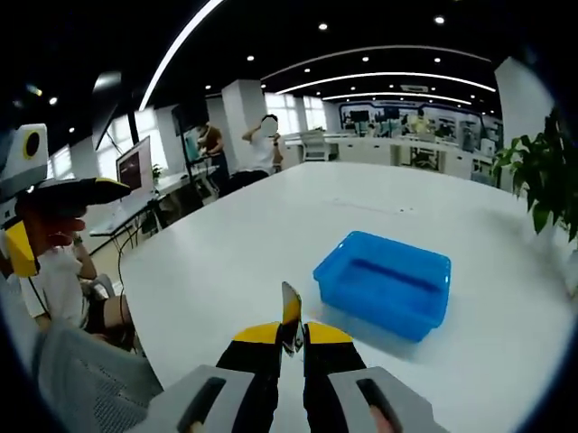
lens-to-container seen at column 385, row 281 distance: 25.4 cm.
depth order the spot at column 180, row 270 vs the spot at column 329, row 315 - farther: The spot at column 180, row 270.
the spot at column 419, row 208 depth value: 43.6 cm.
